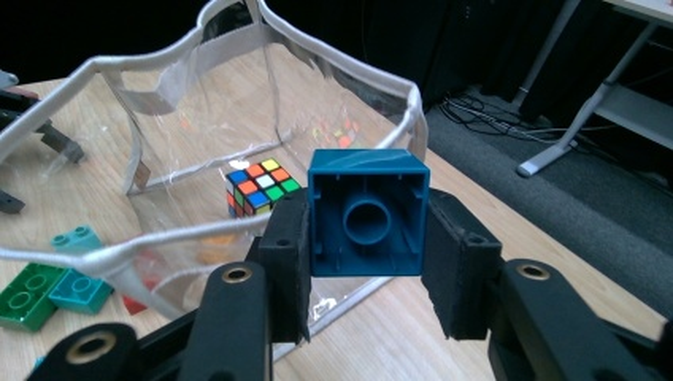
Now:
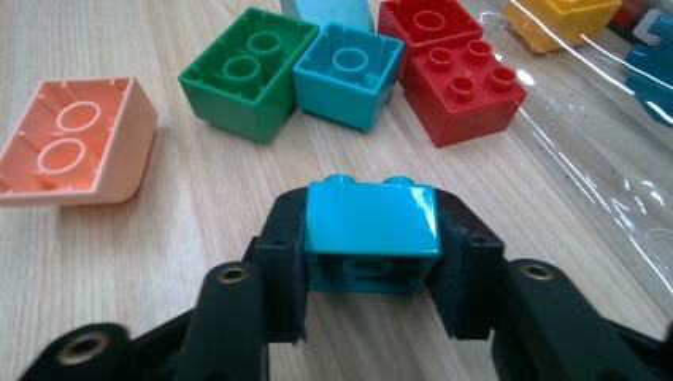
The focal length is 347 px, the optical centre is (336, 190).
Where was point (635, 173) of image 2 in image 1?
hidden
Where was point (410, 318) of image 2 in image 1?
out of view
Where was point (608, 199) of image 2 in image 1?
hidden
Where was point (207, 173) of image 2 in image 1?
out of view
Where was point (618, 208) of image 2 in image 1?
hidden
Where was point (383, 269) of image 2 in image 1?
on the gripper
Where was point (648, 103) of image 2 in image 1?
hidden
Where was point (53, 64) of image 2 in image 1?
out of view
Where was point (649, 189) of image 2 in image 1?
hidden
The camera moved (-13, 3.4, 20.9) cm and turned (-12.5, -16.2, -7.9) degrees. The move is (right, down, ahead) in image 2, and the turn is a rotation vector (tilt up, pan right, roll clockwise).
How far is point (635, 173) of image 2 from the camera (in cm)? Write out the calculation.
Match in image 1: hidden, so can't triangulate
Estimated depth ≈ 12.6 cm
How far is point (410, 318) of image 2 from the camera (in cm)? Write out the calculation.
Match in image 1: out of view, so can't triangulate
Estimated depth ≈ 10.0 cm
